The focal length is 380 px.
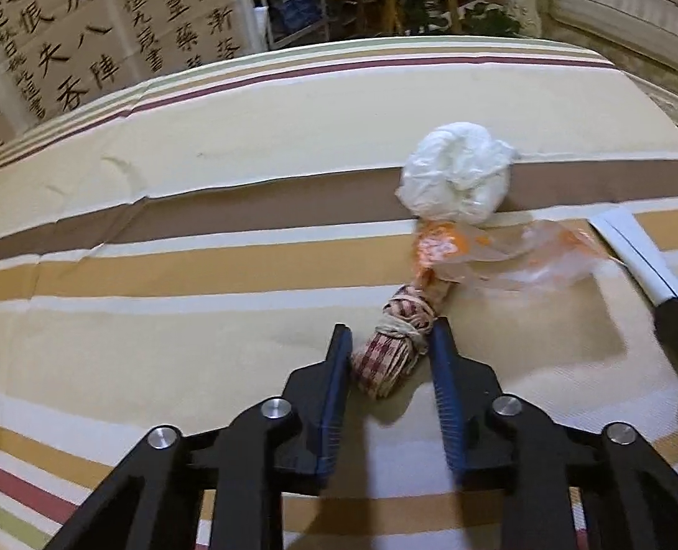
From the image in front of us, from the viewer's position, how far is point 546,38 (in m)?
1.110

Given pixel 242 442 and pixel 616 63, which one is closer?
pixel 242 442

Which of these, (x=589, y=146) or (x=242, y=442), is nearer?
(x=242, y=442)

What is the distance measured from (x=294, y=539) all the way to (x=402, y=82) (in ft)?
0.804

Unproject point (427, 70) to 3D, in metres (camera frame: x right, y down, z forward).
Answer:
(0.058, -0.139, 0.228)

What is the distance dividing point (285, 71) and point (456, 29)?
42.62 inches

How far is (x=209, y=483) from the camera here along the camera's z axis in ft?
0.238

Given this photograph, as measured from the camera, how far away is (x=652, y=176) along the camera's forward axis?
146 mm

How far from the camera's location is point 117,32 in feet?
1.937

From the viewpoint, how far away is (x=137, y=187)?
198 mm

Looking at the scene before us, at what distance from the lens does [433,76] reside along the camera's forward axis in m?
0.222

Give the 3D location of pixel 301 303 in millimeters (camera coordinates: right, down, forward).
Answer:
(-14, 11, 140)

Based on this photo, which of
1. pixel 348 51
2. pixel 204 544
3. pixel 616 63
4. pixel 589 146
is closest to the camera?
pixel 204 544

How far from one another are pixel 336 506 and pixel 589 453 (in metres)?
0.072

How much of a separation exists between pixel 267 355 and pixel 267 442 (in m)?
0.059

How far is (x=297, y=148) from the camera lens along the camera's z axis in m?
0.192

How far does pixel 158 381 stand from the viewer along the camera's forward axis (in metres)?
0.129
